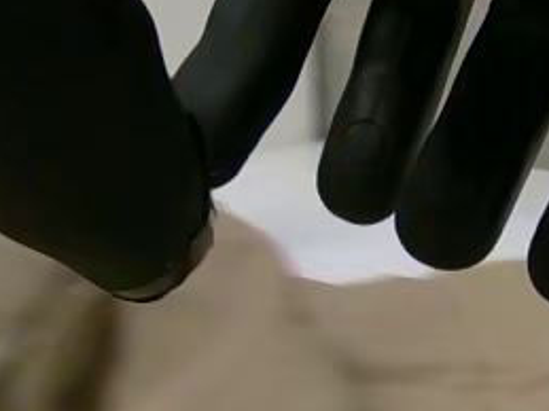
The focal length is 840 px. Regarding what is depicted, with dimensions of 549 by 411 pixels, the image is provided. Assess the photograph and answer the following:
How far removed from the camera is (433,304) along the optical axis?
363 millimetres

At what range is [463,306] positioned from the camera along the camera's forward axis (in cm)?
35.8

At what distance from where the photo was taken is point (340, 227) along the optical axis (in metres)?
0.517

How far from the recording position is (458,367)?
30.4 cm

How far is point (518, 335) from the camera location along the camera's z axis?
1.070 feet

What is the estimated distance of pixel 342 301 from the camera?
1.223ft
